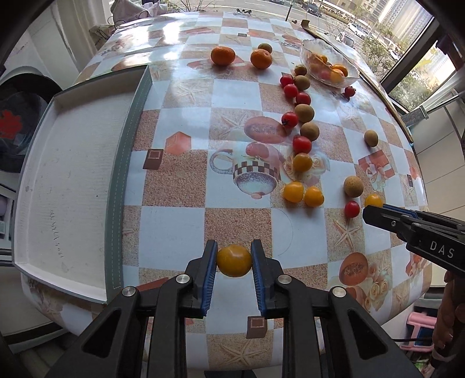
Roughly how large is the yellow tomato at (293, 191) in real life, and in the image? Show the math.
Actual size ~ 2.0 cm
Opposite edges: (293, 181), (293, 202)
Size in the image = 202 - 181 = 21 px
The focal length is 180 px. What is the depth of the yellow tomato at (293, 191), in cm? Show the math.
Depth = focal length * actual size / size in the image = 180 * 2.0 / 21 = 17.1 cm
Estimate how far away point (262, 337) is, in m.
0.13
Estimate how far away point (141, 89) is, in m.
0.15
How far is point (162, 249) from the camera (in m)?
0.14
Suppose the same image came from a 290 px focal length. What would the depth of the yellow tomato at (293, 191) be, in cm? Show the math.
Depth = focal length * actual size / size in the image = 290 * 2.0 / 21 = 27.6 cm
